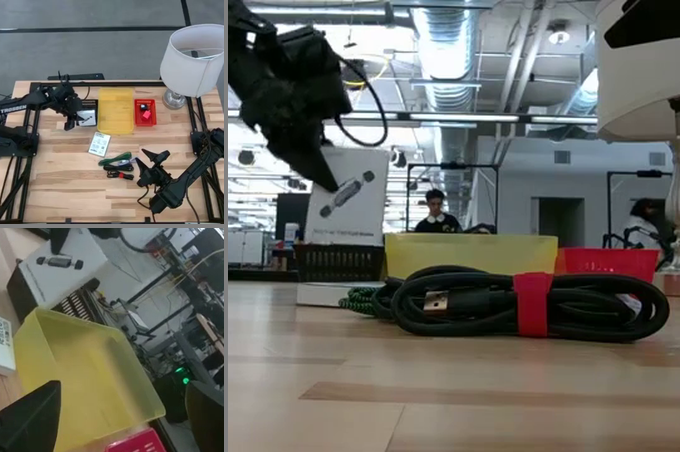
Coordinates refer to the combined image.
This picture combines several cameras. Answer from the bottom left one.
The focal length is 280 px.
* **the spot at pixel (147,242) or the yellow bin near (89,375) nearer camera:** The yellow bin near (89,375).
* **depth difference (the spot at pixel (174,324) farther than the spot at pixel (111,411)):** 112.4 inches.
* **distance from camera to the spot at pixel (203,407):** 3.7 inches.
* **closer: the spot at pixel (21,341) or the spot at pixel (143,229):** The spot at pixel (21,341).
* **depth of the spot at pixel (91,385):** 19.3 inches.
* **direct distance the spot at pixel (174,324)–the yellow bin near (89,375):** 116.2 inches.
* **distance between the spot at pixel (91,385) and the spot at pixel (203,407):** 16.0 inches.
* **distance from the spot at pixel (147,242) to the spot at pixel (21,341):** 178.1 inches.
